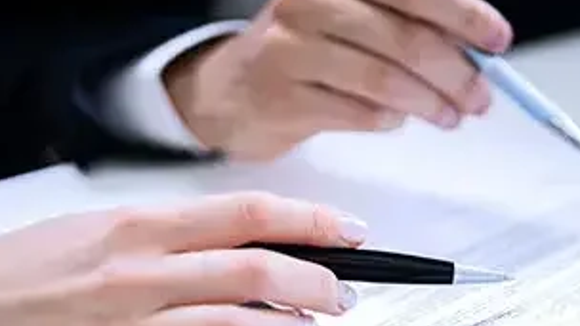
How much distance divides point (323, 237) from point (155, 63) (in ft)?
0.84

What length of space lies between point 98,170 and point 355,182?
0.14 meters

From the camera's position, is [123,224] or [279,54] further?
[279,54]

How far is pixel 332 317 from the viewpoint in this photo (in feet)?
1.63

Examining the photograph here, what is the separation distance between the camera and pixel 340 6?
64 centimetres

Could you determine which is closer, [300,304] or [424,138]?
[300,304]

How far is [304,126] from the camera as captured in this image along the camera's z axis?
677 mm

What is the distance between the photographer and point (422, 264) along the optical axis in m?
0.48

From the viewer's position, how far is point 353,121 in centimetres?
67

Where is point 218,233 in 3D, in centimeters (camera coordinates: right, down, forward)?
(-3, 3, 49)

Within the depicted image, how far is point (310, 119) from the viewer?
676 millimetres

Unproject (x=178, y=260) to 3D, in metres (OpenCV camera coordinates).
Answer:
(-0.04, 0.04, 0.47)

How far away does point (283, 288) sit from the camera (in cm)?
47

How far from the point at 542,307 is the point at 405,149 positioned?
26 cm

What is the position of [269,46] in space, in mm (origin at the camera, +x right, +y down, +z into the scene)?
(-10, -59, 668)

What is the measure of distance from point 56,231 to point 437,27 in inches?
8.5

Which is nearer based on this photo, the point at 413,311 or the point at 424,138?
the point at 413,311

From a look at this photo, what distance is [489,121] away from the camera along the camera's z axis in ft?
2.45

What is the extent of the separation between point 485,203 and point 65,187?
0.21 meters

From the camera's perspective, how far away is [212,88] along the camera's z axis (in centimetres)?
70

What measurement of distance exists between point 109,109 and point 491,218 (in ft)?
0.79
